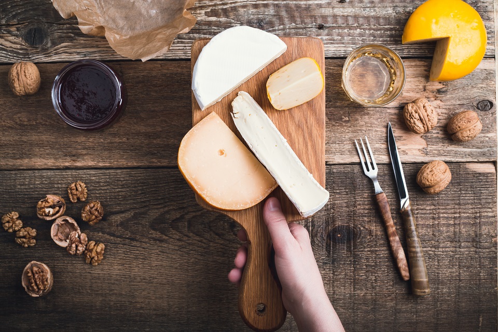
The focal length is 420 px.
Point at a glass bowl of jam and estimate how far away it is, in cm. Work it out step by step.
Pixel: (88, 95)
Opposite edges: (53, 82), (124, 107)
Apparent size = sqrt((124 - 53)**2 + (107 - 82)**2) = 75 px
Real size ~ 9.3 cm
Depth = focal length * real size / apparent size = 420 * 9.3 / 75 = 52.1 cm
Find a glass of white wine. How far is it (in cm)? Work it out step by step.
Pixel: (373, 75)
Opposite edges: (342, 87), (402, 63)
Apparent size = sqrt((402 - 342)**2 + (87 - 63)**2) = 65 px
Real size ~ 8.3 cm
Depth = focal length * real size / apparent size = 420 * 8.3 / 65 = 53.6 cm
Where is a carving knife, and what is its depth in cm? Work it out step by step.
Pixel: (409, 223)
Opposite edges: (389, 122), (423, 293)
Apparent size = sqrt((423 - 389)**2 + (293 - 122)**2) = 174 px
Real size ~ 22.0 cm
Depth = focal length * real size / apparent size = 420 * 22.0 / 174 = 53.1 cm
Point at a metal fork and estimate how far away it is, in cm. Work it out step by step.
Pixel: (384, 209)
Opposite edges: (360, 139), (407, 279)
Apparent size = sqrt((407 - 360)**2 + (279 - 139)**2) = 148 px
Real size ~ 18.7 cm
Depth = focal length * real size / apparent size = 420 * 18.7 / 148 = 53.1 cm
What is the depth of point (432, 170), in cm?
51.8
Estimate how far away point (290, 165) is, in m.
0.463
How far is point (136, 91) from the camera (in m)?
0.541
